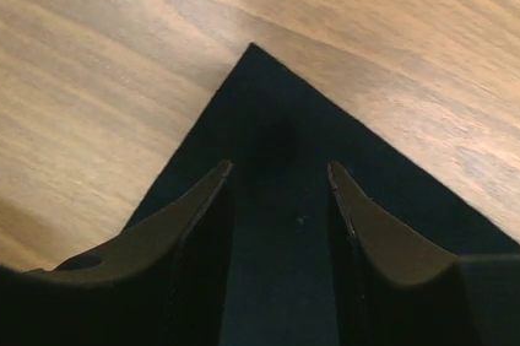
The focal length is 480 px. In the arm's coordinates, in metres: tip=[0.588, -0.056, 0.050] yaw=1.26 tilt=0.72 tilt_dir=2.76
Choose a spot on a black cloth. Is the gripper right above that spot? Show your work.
Black cloth: at (266, 120)
Spot straight below the gripper: (276, 155)
Offset right in the image ≈ -0.004 m
Offset up in the image ≈ 0.012 m
Image right, in the arm's axes = (cos(yaw), sin(yaw)) = (cos(1.26), sin(1.26)) = (0.306, 0.952)
Image up, in the arm's axes = (-sin(yaw), cos(yaw)) = (-0.952, 0.306)
Move = offset right × image right + offset up × image up = -0.004 × (0.306, 0.952) + 0.012 × (-0.952, 0.306) = (-0.013, 0.000) m
Target = tip + move = (0.588, -0.056) + (-0.013, 0.000) = (0.575, -0.056) m
Length of the move = √((-0.013)² + 0.000²) = 0.013 m
Lined up (within 0.02 m)? 0.013 < 0.02, so yes
